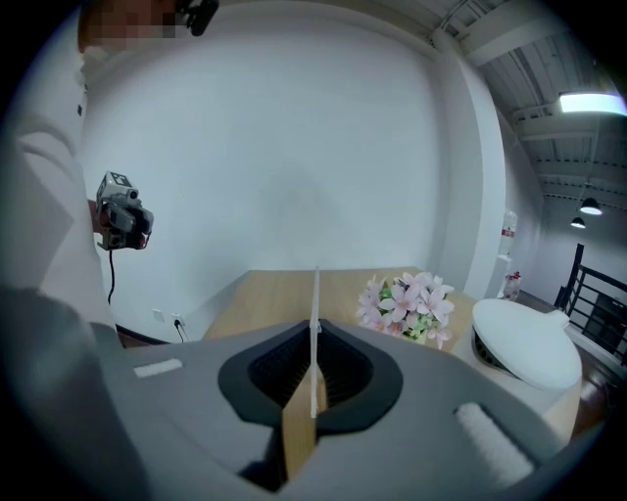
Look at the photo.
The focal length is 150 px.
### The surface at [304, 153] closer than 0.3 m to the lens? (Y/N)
N

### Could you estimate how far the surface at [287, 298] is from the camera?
0.494 m

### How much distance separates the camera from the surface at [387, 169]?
0.660 m

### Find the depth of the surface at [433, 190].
0.726 m

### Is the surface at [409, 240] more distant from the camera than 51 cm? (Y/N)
Y

